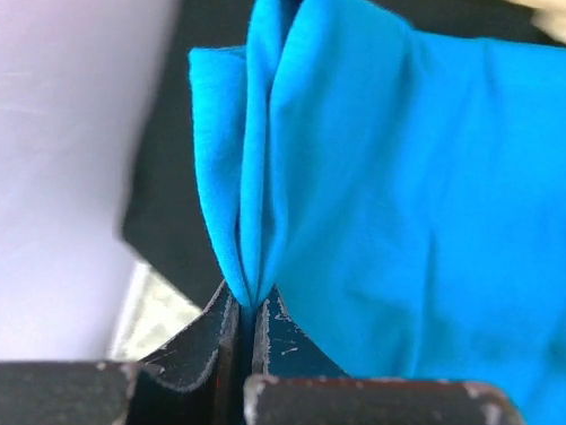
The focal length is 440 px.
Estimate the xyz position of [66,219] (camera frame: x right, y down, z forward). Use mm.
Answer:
(-170, 6, 341)

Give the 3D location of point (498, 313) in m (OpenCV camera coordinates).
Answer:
(0.093, 0.043, 0.188)

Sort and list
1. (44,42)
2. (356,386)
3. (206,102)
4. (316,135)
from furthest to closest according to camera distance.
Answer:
(44,42) → (316,135) → (206,102) → (356,386)

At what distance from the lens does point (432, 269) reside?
192 mm

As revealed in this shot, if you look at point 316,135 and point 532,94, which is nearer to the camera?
point 316,135

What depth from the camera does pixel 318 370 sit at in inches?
3.00

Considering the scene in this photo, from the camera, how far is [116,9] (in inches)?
11.84

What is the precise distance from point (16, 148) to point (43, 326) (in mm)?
164

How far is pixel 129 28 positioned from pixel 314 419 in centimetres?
33.6

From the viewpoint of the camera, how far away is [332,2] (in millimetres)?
136

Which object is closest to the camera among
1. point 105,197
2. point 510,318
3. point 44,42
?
point 510,318

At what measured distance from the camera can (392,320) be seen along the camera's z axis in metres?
0.190

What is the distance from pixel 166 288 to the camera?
347 millimetres

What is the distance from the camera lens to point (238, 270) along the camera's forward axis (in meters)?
0.123

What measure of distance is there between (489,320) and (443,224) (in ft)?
0.150

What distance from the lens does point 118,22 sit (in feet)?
1.001

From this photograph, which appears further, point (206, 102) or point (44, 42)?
point (44, 42)

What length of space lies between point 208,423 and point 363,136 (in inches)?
5.39

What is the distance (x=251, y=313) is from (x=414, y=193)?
0.109 m

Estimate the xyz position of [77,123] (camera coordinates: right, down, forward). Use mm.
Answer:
(-147, -63, 314)

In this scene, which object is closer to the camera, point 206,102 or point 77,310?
point 206,102

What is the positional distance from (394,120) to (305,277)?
0.074m

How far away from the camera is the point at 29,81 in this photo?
278 mm
